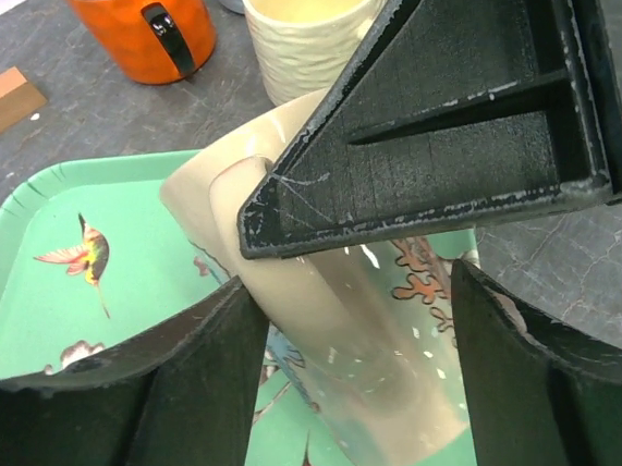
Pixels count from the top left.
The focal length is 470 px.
Prompt: Relative to the gripper, how far over to the left or right is the green tray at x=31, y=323? No need to be exact.
Response: 20 centimetres left

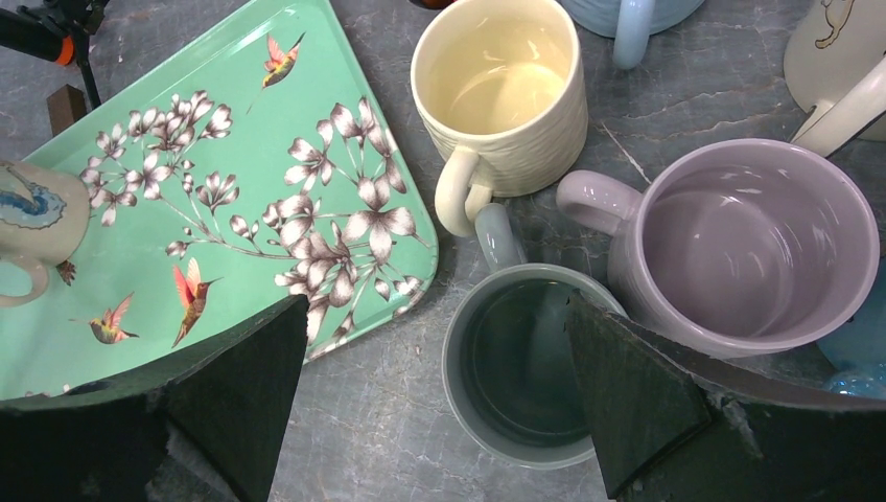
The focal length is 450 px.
Prompt: Relative to the gripper, how far over to the left or right is the cream mug at x=44, y=196? No need to be exact.
Response: 34 centimetres left

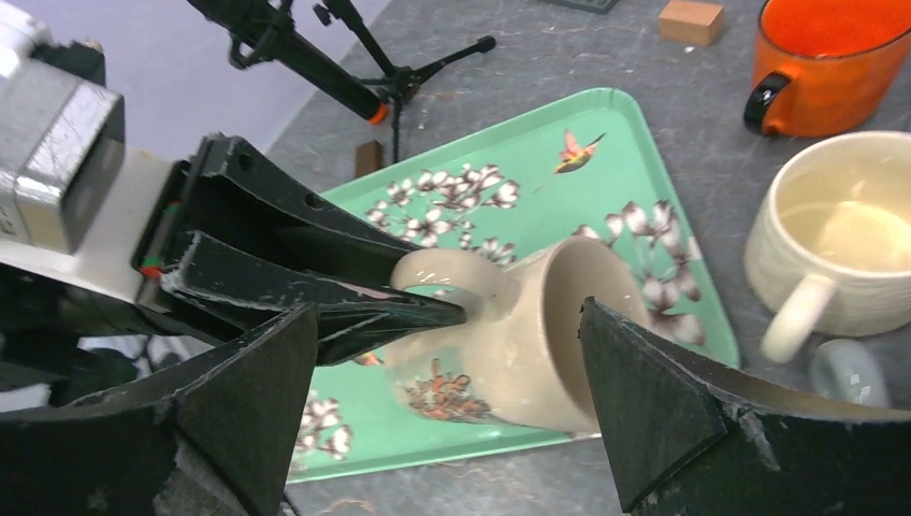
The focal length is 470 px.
Prompt: Relative to the gripper, how far over to the left or right is the mug at x=821, y=194? No need to be exact.
Response: 24 centimetres right

